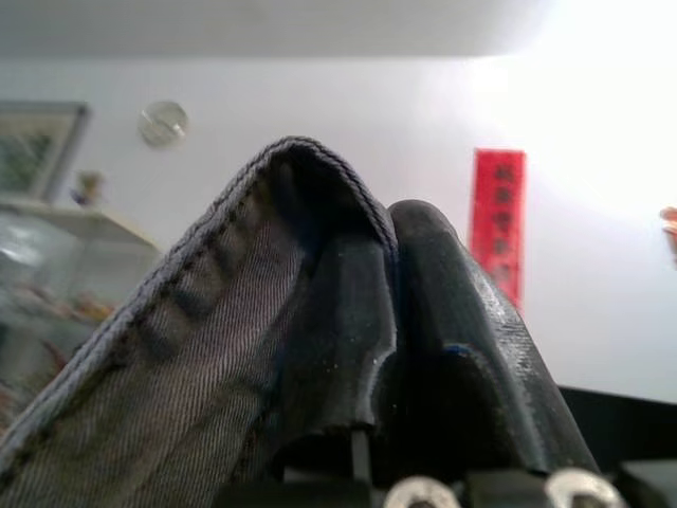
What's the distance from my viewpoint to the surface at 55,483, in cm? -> 8.3 centimetres.
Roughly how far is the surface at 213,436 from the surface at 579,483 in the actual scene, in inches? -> 2.2 inches.
